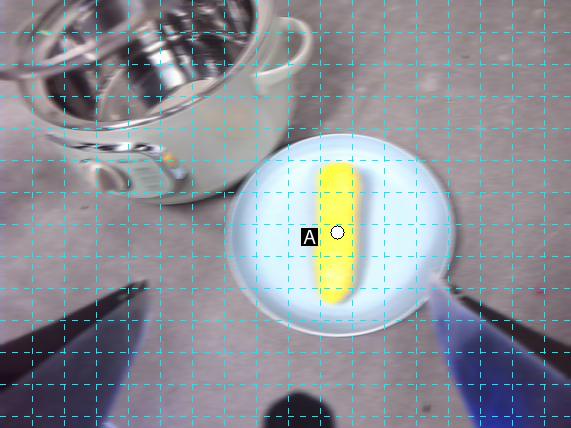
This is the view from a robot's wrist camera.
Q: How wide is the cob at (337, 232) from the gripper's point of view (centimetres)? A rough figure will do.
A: Something like 3 centimeters.
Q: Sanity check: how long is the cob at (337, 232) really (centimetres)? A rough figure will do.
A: Estimated 13 centimeters.
